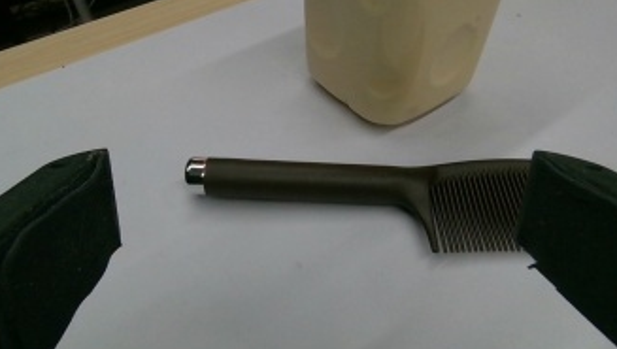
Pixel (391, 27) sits 0.18m from the camera.
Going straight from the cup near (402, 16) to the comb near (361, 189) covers 0.08m.
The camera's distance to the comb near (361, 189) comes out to 0.19m.
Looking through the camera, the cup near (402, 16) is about 0.18m away.
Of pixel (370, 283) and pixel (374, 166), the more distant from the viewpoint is pixel (374, 166).
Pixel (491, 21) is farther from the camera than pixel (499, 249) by 0.03m.
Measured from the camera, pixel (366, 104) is 0.22m away.
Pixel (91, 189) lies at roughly 0.08m from the camera.
